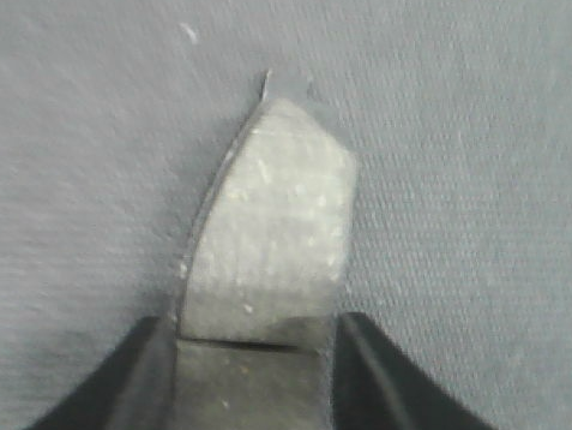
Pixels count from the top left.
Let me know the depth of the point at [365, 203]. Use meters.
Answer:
0.153
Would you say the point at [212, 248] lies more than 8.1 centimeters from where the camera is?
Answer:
Yes
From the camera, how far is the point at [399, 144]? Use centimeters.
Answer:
15.5
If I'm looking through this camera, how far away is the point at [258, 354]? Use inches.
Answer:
4.8
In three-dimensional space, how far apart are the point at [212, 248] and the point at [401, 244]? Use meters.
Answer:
0.056
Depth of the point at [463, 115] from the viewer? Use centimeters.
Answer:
15.8
